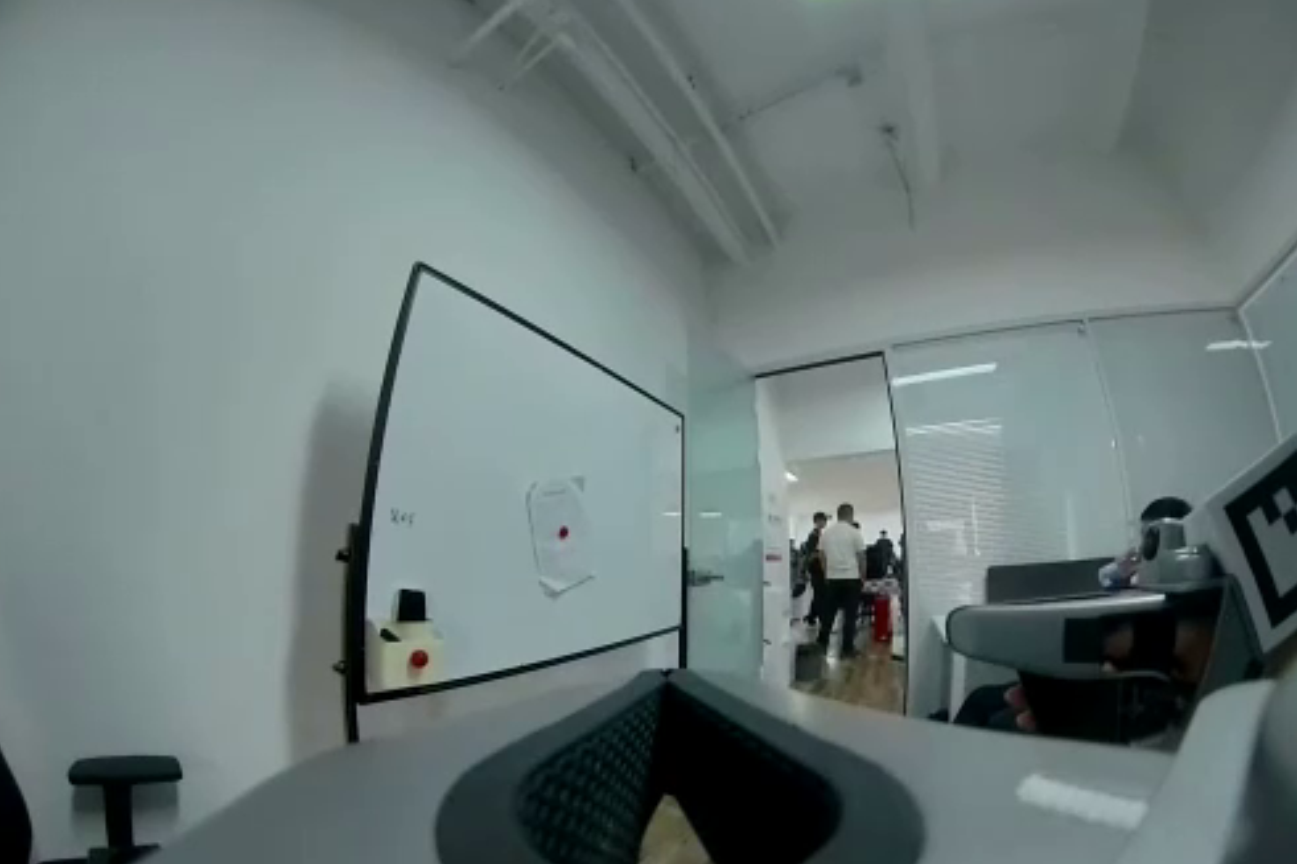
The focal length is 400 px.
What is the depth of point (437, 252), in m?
1.063
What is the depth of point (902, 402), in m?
2.141
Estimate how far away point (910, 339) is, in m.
2.118
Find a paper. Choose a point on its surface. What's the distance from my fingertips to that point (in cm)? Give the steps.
Where the fingertips would meet: at (703, 666), depth ≈ 11.0 cm
Paper: at (561, 542), depth ≈ 103.5 cm
Ahead = object depth - fingertip depth = 103.5 - 11.0 = 92.5 cm
Right of the fingertips ≈ -31.5 cm
Down from the fingertips ≈ 10.6 cm
Straight-line distance = √(ahead² + right² + down²) = √(92.5² + (-31.5)² + 10.6²) = 98.3 cm
